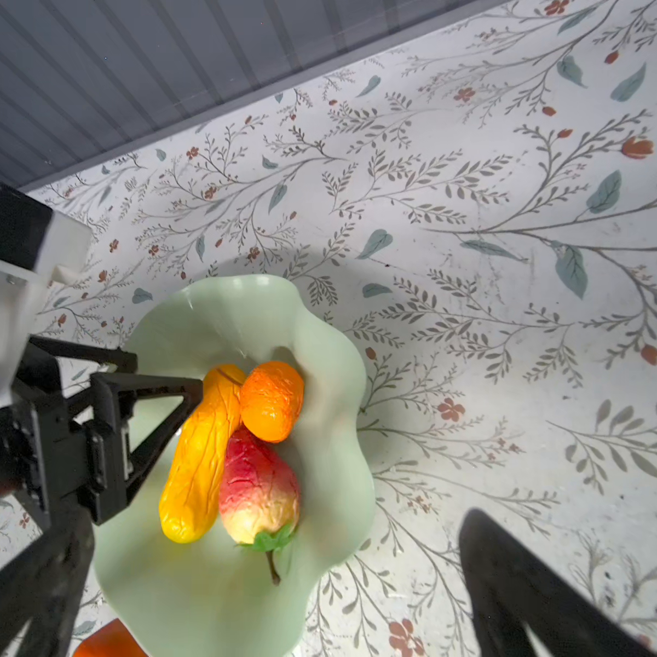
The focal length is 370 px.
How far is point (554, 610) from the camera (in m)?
0.064
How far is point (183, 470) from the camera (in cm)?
26.1
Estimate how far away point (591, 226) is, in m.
0.237
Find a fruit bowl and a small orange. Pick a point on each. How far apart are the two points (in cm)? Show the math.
Fruit bowl: at (195, 598), depth ≈ 23.7 cm
Small orange: at (272, 391), depth ≈ 24.1 cm
Gap in the image plane ≈ 13.3 cm
Depth gap = 24.1 − 23.7 = 0.4 cm
Straight-line distance = √(gap in the image plane² + depth gap²) = √(13.3² + 0.4²) = 13.3 cm
